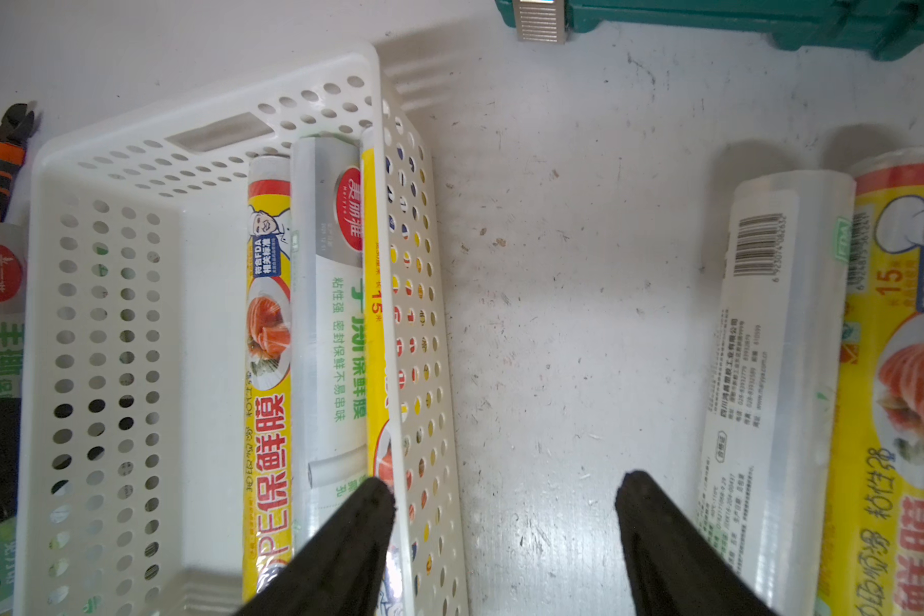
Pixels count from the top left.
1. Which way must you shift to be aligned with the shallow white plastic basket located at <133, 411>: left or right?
left
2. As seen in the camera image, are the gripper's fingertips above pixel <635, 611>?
yes
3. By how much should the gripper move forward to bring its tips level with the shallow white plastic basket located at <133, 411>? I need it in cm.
12.8
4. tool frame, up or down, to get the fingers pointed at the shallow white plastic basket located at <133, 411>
down
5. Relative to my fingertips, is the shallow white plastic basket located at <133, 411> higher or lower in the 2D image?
higher
